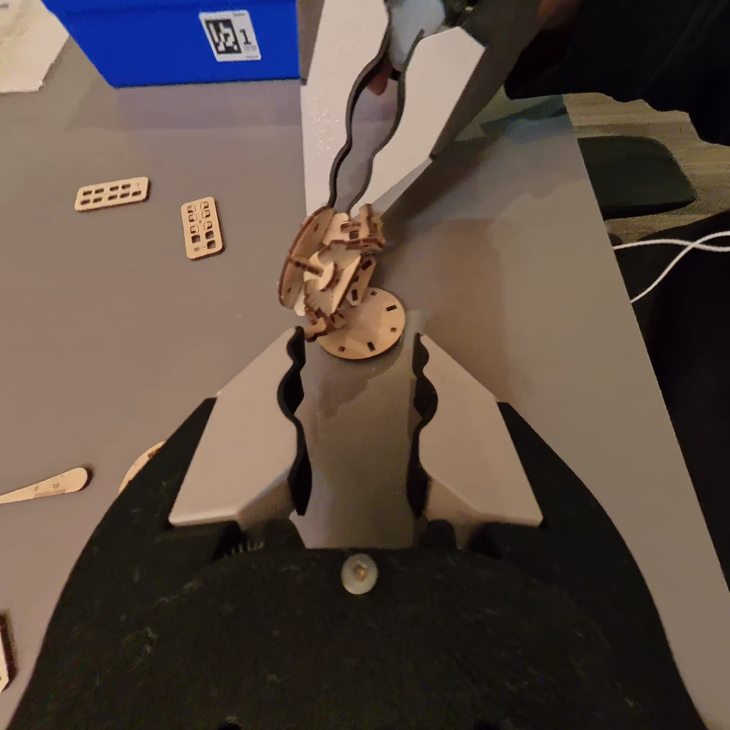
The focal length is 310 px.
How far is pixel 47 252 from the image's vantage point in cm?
22.0

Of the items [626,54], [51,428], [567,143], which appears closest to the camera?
[51,428]

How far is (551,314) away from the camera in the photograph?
181 mm

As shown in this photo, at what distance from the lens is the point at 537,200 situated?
0.705 feet

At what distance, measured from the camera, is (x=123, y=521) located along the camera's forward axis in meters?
0.061

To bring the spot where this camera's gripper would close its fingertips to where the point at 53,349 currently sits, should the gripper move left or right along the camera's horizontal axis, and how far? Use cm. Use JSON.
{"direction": "left", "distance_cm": 19.3}

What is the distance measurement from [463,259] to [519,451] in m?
0.155

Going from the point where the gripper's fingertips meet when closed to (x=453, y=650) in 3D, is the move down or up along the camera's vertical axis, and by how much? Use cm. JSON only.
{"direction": "down", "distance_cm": 5.4}

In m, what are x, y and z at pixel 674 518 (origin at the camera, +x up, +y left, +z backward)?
(-0.070, -0.141, -0.139)

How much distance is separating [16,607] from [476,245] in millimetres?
308

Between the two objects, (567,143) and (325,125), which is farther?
(567,143)

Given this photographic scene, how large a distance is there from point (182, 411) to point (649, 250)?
336 millimetres

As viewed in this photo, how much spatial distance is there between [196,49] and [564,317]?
0.368 m

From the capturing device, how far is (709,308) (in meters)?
0.177

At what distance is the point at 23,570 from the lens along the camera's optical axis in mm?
146

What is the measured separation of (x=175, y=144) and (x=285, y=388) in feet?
0.932

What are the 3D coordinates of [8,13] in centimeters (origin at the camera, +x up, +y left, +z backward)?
(41.2, 41.8, -35.9)

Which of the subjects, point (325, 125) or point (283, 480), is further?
point (325, 125)

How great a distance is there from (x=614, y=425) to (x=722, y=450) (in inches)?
1.93

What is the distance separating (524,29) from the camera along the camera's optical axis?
0.390 feet

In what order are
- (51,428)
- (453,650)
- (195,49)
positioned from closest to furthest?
(453,650), (51,428), (195,49)

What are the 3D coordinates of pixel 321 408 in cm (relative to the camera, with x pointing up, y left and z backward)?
(-2.4, 2.4, -16.8)

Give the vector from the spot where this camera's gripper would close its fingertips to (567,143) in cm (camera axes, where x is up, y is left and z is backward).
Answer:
(15.4, -15.4, -8.1)

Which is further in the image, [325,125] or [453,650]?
[325,125]

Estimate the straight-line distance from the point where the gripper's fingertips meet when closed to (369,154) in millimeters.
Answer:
175

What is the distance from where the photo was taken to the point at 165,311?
0.196 m

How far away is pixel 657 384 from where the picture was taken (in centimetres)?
16.2
